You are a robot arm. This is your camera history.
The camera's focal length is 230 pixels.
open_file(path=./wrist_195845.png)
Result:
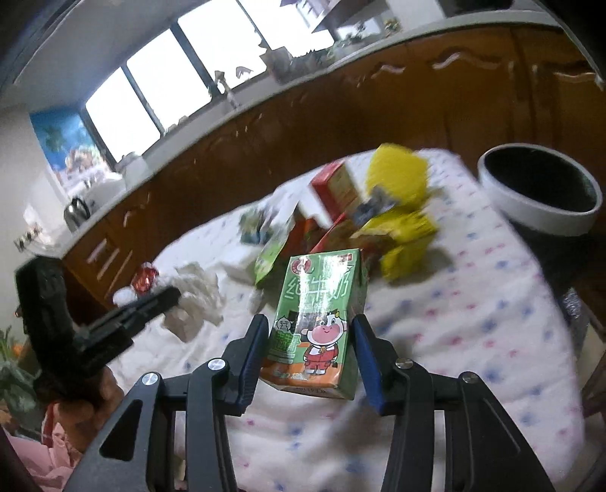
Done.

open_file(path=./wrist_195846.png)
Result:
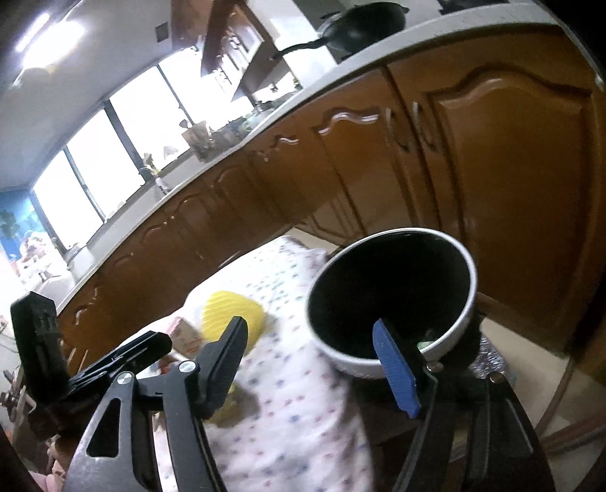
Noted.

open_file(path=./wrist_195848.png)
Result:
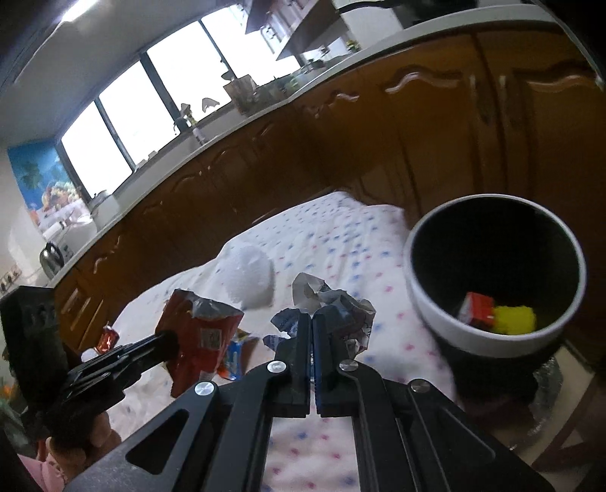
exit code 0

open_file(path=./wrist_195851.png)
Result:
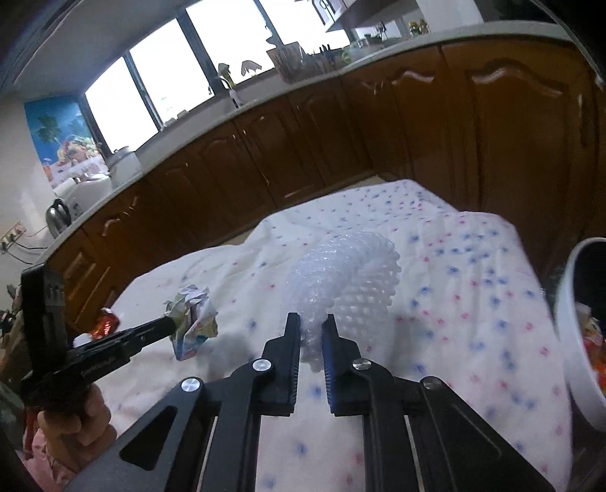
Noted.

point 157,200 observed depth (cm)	131.5
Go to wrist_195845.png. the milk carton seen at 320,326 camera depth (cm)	11.1
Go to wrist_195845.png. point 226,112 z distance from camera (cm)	164.2
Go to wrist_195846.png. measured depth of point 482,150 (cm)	29.3
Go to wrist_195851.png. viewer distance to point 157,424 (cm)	4.6
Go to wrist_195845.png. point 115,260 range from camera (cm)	77.4
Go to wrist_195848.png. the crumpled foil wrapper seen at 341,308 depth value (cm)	13.1
